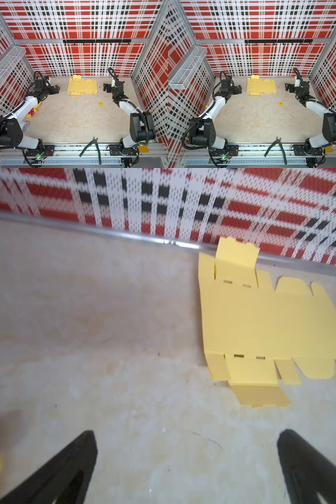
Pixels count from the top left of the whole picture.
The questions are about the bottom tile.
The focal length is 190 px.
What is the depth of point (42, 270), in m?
0.309
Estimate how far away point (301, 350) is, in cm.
36.8
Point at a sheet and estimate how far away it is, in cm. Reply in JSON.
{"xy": [270, 325], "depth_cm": 37.5}
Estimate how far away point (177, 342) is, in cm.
31.7
